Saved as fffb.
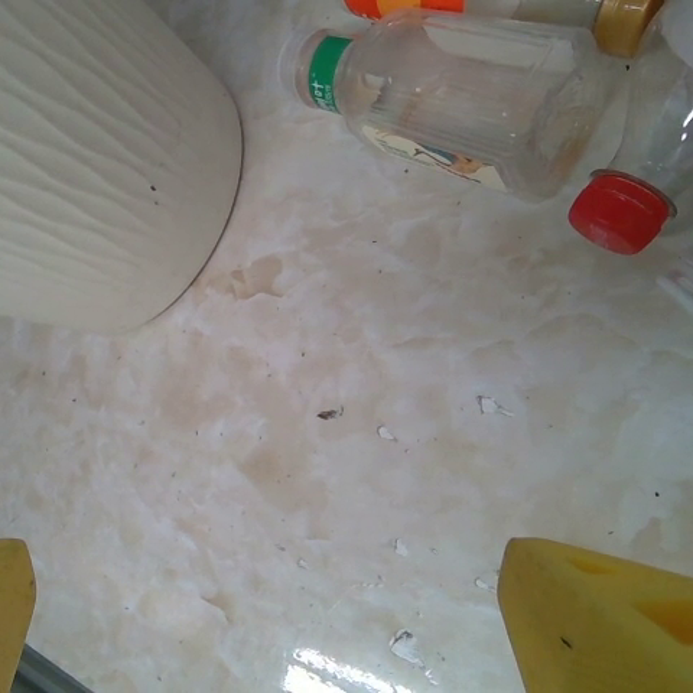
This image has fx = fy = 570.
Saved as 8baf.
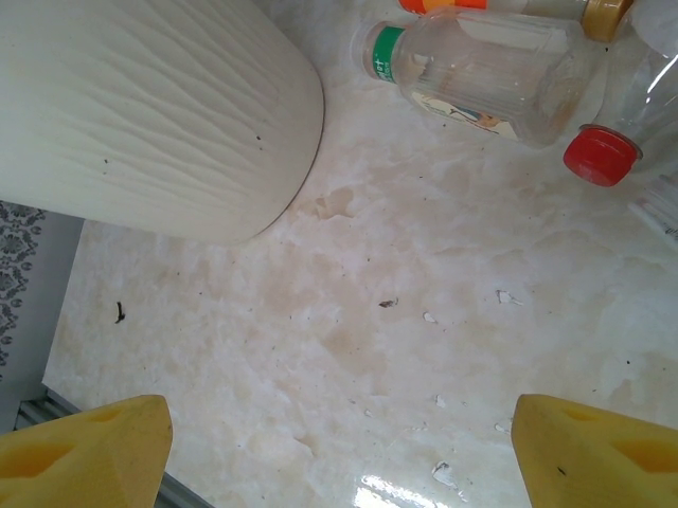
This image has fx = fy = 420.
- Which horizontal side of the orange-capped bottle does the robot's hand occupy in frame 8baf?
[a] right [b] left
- b
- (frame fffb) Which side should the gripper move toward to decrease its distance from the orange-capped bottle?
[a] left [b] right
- b
